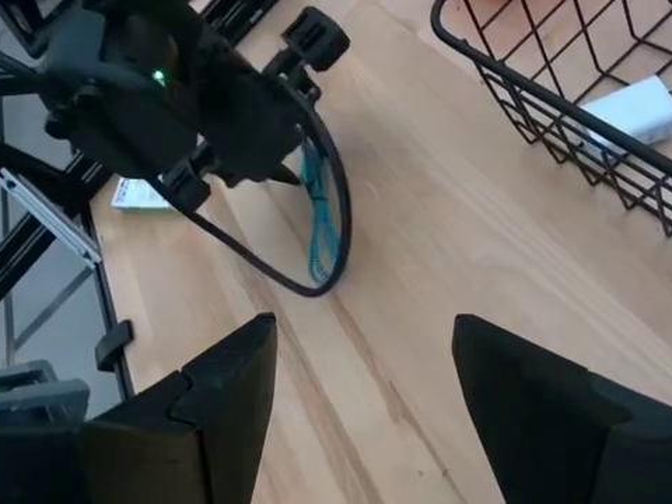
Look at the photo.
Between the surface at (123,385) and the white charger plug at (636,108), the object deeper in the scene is the surface at (123,385).
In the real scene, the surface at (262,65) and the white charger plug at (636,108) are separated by 37 cm, point to point.
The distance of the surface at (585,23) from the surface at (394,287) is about 23 cm.
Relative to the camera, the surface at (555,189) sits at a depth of 30 cm.
